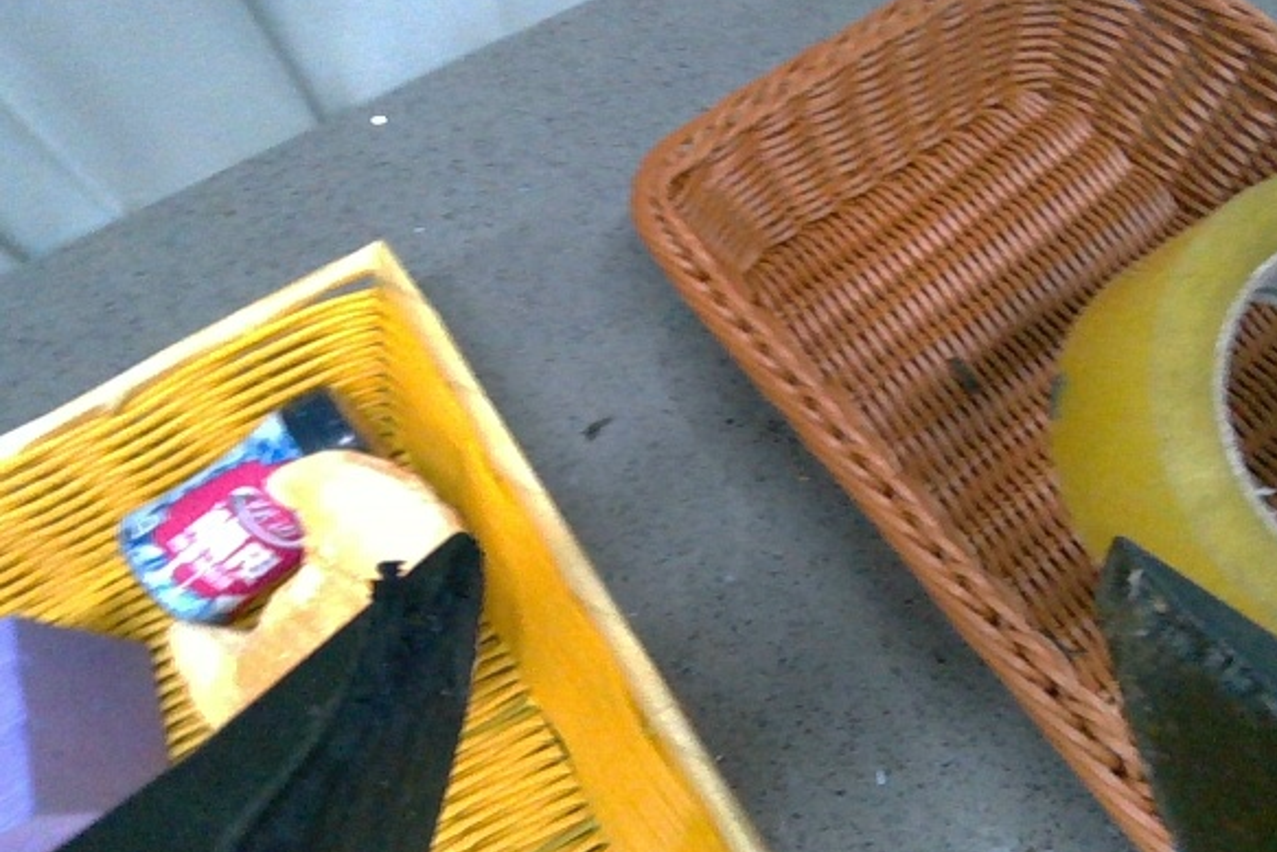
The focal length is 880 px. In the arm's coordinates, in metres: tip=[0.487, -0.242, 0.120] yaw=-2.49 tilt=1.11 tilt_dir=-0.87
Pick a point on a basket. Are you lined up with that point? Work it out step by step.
Basket: pixel (892, 220)
Going straight down, the gripper lands at: (780, 833)
Error right in the picture ~ 0.055 m
Error up in the picture ~ 0.224 m
Picture right, in the arm's axes = (cos(yaw), sin(yaw)) = (cos(-2.49), sin(-2.49)) = (-0.795, -0.606)
Picture up, in the arm's axes = (-sin(yaw), cos(yaw)) = (0.606, -0.795)
Move = error right * picture right + error up * picture up = 0.055 * (-0.795, -0.606) + 0.224 * (0.606, -0.795) = (0.092, -0.211) m
New position = tip + move = (0.487, -0.242) + (0.092, -0.211) = (0.579, -0.453) m
Distance to move = sqrt(0.092**2 + (-0.211)**2) = 0.230 m
Lined up (within 0.02 m)? 0.230 >= 0.02, so no
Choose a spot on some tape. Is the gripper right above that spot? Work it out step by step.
Tape: pixel (1151, 465)
Going straight down, the gripper lands at: (780, 833)
Error right in the picture ~ 0.093 m
Error up in the picture ~ 0.067 m
Picture right, in the arm's axes = (cos(yaw), sin(yaw)) = (cos(-2.49), sin(-2.49)) = (-0.795, -0.606)
Picture up, in the arm's axes = (-sin(yaw), cos(yaw)) = (0.606, -0.795)
Move = error right * picture right + error up * picture up = 0.093 * (-0.795, -0.606) + 0.067 * (0.606, -0.795) = (-0.033, -0.110) m
New position = tip + move = (0.487, -0.242) + (-0.033, -0.110) = (0.454, -0.352) m
Distance to move = sqrt((-0.033)**2 + (-0.110)**2) = 0.115 m
Lined up (within 0.02 m)? 0.115 >= 0.02, so no
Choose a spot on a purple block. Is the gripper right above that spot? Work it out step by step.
Purple block: pixel (104, 743)
Going straight down, the gripper lands at: (780, 833)
Error right in the picture ~ -0.198 m
Error up in the picture ~ 0.017 m
Picture right, in the arm's axes = (cos(yaw), sin(yaw)) = (cos(-2.49), sin(-2.49)) = (-0.795, -0.606)
Picture up, in the arm's axes = (-sin(yaw), cos(yaw)) = (0.606, -0.795)
Move = error right * picture right + error up * picture up = -0.198 * (-0.795, -0.606) + 0.017 * (0.606, -0.795) = (0.168, 0.106) m
New position = tip + move = (0.487, -0.242) + (0.168, 0.106) = (0.655, -0.136) m
Distance to move = sqrt(0.168**2 + 0.106**2) = 0.199 m
Lined up (within 0.02 m)? 0.199 >= 0.02, so no
